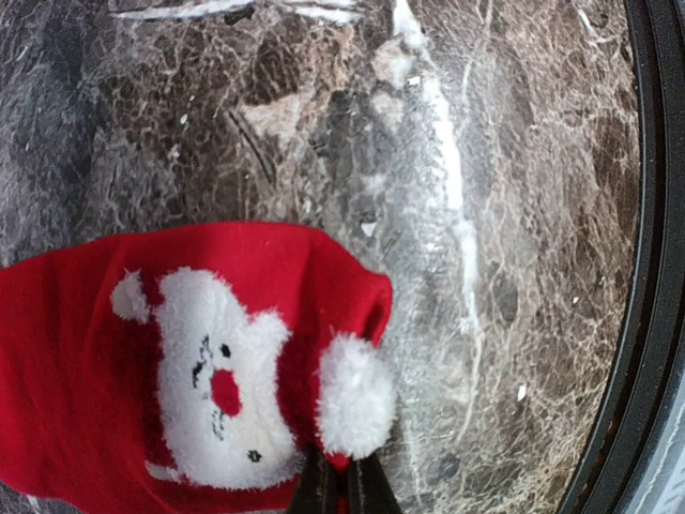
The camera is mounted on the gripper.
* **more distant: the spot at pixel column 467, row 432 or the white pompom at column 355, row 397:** spot at pixel column 467, row 432
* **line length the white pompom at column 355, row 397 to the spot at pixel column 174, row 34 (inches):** 4
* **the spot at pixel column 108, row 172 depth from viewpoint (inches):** 3
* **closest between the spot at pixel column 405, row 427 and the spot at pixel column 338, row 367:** spot at pixel column 338, row 367
